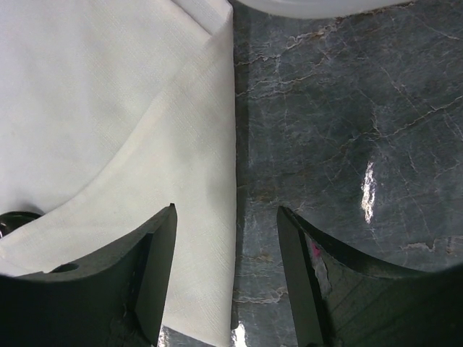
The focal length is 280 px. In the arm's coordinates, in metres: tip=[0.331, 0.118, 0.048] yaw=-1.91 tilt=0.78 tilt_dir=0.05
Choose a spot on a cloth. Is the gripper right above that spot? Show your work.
Cloth: pixel (118, 94)
Where the gripper would land: (246, 198)
Gap right in the image ≈ -0.094 m
Gap up in the image ≈ 0.069 m
Image right, in the arm's axes = (cos(yaw), sin(yaw)) = (cos(-1.91), sin(-1.91)) = (-0.333, -0.943)
Image up, in the arm's axes = (-sin(yaw), cos(yaw)) = (0.943, -0.333)
Move = gap right × image right + gap up × image up = -0.094 × (-0.333, -0.943) + 0.069 × (0.943, -0.333) = (0.096, 0.066) m
Target = tip + move = (0.331, 0.118) + (0.096, 0.066) = (0.427, 0.184) m
Distance to move = √(0.096² + 0.066²) = 0.116 m
Lined up (within 0.02 m)? 0.116 ≥ 0.02, so no
